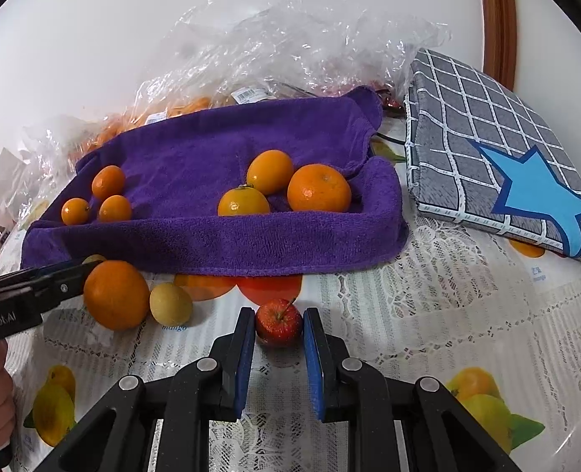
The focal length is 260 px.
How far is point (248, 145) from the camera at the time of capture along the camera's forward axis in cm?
25.9

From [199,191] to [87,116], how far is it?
0.485m

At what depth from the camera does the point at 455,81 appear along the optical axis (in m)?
0.242

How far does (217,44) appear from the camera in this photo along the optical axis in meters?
0.324

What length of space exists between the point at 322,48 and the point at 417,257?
0.303 meters

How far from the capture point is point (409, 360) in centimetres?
10.5

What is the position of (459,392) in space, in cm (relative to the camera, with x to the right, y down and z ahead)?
(8.4, 7.4, 8.8)

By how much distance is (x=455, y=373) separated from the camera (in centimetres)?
9.5

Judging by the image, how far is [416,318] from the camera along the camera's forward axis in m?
0.120

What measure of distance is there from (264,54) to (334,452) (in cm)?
43.4

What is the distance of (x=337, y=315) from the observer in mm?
128

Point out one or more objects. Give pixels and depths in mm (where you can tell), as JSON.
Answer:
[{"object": "yellow-green fruit", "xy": [171, 303], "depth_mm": 124}, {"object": "blue star", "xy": [504, 166]}, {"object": "small red apple", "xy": [279, 322], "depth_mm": 108}, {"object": "tablecloth", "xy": [399, 321], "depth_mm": 120}, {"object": "purple towel", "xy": [211, 237], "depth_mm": 137}]

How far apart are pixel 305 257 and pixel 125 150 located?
12.62 inches

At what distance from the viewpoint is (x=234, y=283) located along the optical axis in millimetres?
149

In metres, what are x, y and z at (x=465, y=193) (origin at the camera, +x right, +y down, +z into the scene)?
(0.124, -0.032, 0.150)

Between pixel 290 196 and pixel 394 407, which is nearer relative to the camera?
pixel 394 407

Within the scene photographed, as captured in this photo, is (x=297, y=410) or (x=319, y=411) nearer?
(x=319, y=411)

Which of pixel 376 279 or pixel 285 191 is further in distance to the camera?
pixel 285 191
